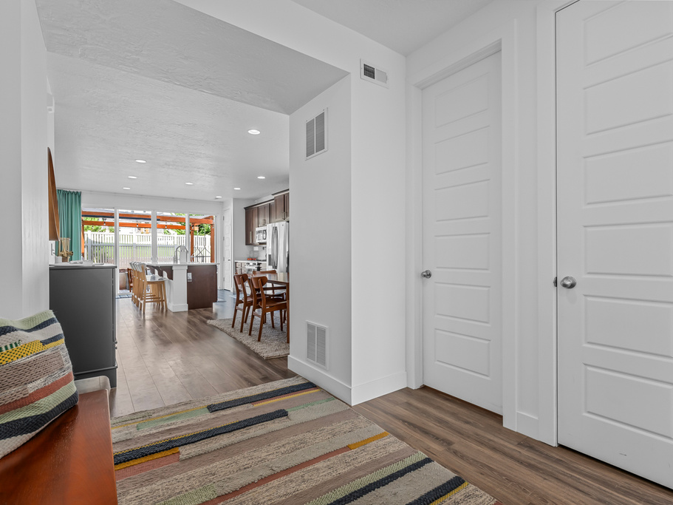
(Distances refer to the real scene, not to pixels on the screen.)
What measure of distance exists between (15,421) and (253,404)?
64.6 inches

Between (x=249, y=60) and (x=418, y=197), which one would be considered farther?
(x=418, y=197)

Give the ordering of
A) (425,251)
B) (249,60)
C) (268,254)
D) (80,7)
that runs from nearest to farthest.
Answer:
(80,7)
(249,60)
(425,251)
(268,254)

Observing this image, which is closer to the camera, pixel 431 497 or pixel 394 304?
pixel 431 497

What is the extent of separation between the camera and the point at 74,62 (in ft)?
9.15

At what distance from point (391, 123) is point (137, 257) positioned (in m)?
9.04

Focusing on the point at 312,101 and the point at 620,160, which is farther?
the point at 312,101

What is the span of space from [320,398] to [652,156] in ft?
7.91

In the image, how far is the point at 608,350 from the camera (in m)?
1.86

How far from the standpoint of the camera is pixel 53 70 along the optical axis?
289 centimetres

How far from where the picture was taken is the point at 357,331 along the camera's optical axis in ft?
8.68

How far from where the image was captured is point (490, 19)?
234cm

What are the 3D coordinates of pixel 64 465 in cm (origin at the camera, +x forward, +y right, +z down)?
(95, -73, 57)

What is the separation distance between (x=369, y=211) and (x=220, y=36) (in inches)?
58.8

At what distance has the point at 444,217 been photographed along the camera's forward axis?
2730 mm

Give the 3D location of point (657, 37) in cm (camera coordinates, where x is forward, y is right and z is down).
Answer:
(170, 151, -101)

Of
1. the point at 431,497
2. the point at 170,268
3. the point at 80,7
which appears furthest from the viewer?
the point at 170,268

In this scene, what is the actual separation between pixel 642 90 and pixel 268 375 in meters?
3.08

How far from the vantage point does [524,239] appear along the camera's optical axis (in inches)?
86.2

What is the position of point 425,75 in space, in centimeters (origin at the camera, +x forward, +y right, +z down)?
(277, 69, -137)

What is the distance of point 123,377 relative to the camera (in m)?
3.08

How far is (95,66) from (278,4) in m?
1.70

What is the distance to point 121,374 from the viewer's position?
3152mm
